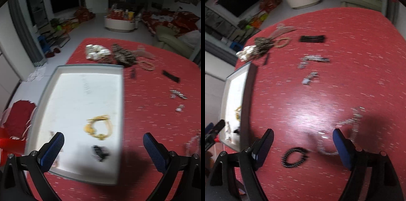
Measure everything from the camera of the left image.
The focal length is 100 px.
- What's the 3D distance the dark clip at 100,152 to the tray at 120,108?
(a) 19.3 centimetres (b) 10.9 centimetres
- (b)
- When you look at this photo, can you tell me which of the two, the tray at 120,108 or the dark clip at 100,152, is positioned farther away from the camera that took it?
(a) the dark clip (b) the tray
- (b)
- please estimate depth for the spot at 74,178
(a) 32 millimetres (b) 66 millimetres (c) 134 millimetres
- (c)
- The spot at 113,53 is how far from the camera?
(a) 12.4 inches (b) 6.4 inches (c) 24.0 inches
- (a)
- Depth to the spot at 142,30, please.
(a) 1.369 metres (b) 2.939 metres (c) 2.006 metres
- (c)
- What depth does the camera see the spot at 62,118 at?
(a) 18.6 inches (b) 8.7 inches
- (b)
